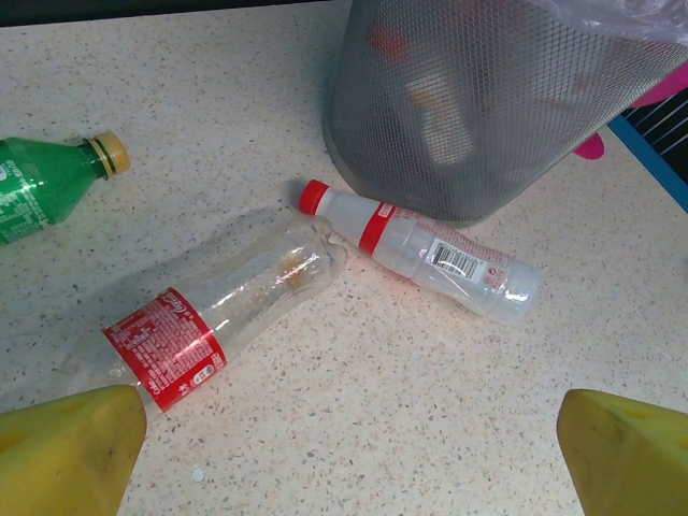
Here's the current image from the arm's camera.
**Question:** in the frame, does the red cap seen at (316, 188) sit left or right of the bottle seen at (492, 284)?
**Answer:** left

**Question:** Left or right: which way does the bottle seen at (492, 284) travel to reach the yellow cap seen at (105, 144) in this shot?
**Answer:** left

**Question:** Is the red label seen at (163, 341) more than 9 centimetres distant from the gripper fingertips along a straight line? (Y/N)
**Answer:** Y

**Question:** Which way, up or down in the image, would the bottle seen at (492, 284) have to slide to end up at the red cap seen at (316, 188)?
**Answer:** up

**Question:** Benchmarked against the red label seen at (163, 341), is the red cap seen at (316, 188) farther or closer from the viewer's standpoint?
**Answer:** farther

